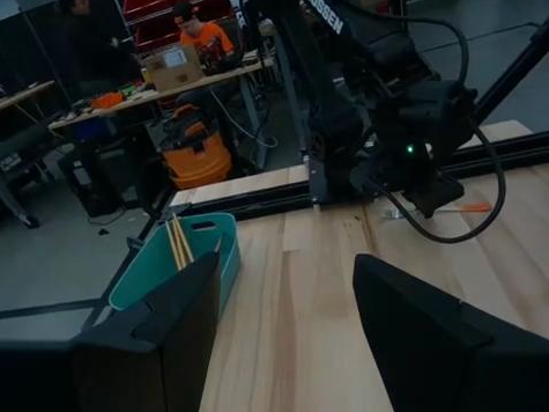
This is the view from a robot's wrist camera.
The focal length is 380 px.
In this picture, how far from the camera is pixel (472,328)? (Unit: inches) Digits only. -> 2.6
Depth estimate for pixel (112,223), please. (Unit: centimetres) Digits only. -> 282.7
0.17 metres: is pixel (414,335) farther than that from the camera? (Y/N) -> N
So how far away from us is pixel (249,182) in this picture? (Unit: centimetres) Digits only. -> 84.9
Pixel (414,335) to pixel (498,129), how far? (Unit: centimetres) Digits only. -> 80.6
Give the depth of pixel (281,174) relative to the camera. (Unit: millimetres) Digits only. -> 838
